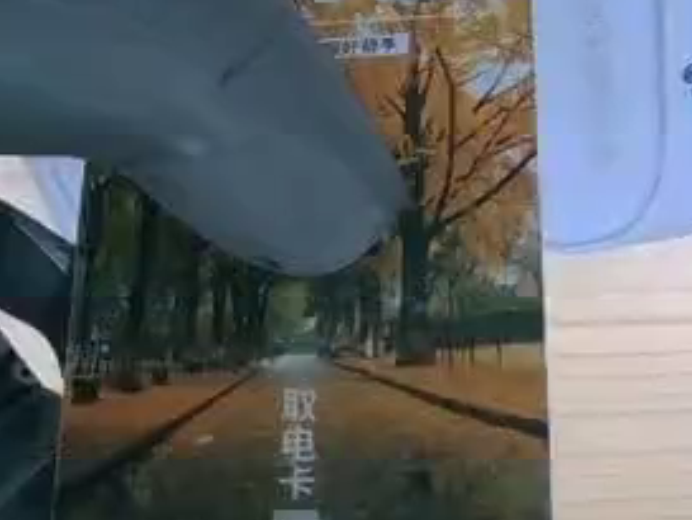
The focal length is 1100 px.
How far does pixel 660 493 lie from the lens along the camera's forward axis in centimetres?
28.5

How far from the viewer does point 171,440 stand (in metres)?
0.119

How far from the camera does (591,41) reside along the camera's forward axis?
0.166 m

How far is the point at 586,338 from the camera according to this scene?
247mm

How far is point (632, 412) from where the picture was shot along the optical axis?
26.3cm

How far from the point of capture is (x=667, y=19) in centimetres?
16.3

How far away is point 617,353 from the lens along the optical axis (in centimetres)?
24.9

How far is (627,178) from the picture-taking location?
0.593 ft

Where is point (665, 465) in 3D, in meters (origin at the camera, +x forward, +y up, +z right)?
(0.277, -0.053, 0.083)

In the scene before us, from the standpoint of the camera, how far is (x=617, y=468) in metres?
0.280
